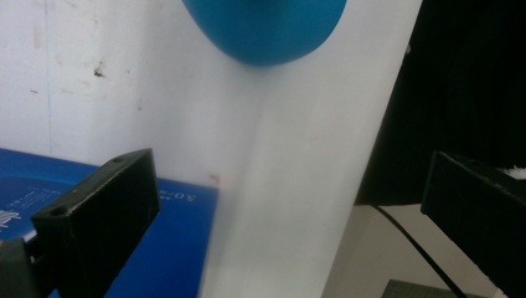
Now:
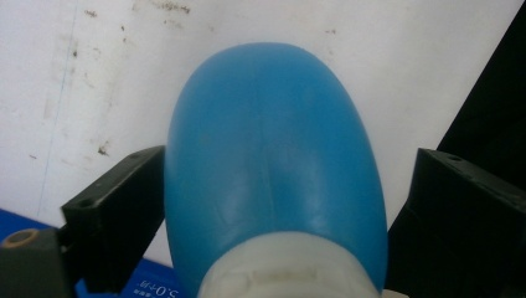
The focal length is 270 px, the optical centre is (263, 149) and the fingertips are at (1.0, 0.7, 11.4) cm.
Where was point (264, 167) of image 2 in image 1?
out of view
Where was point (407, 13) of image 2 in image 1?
out of view
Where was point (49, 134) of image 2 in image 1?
[44, 65]
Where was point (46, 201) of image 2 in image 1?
[56, 136]
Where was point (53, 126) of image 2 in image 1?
[46, 54]
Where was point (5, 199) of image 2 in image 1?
[17, 139]
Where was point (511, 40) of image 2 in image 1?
out of view
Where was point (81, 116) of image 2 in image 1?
[70, 39]
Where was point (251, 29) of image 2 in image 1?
out of view
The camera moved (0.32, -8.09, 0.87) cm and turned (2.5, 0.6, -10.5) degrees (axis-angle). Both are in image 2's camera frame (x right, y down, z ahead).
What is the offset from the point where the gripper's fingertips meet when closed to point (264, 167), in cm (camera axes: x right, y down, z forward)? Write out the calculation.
In image 1: out of view, so can't triangulate
Depth ≈ 6.8 cm
Right of the camera = (x − centre x) × depth / focal length = (264 − 263) × 6.8 / 270 = 0.0 cm
Down from the camera = (y − centre y) × depth / focal length = (167 − 149) × 6.8 / 270 = 0.5 cm
From the fingertips = (right, down, depth) − fingertips = (0.0, 0.5, 6.8) − (1.0, 0.7, 11.4) = (-1.0, -0.2, -4.6) cm
Is that point where the fingertips would close? maybe
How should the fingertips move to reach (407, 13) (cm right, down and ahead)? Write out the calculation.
In image 1: out of view, so can't triangulate
Depth ≈ 19.6 cm
Right of the camera ≈ 10.6 cm
Down from the camera ≈ -10.0 cm
From the fingertips = (right, down, depth) − fingertips = (10.6, -10.0, 19.6) − (1.0, 0.7, 11.4) = (9.6, -10.7, 8.2) cm
Is that point where the fingertips would close? no
